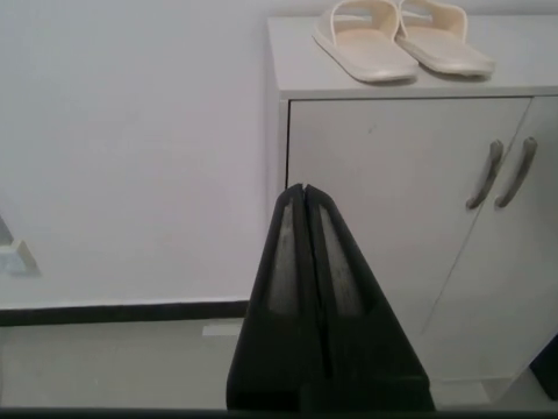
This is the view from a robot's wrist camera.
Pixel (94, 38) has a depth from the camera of 54.2 cm.
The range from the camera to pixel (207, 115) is 62.1 cm.
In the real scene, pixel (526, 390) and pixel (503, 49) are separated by 80.6 cm, point to point.
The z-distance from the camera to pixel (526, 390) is 87.2 cm.
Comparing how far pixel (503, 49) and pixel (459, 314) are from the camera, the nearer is pixel (503, 49).
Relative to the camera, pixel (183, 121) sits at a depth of 62.5 cm.
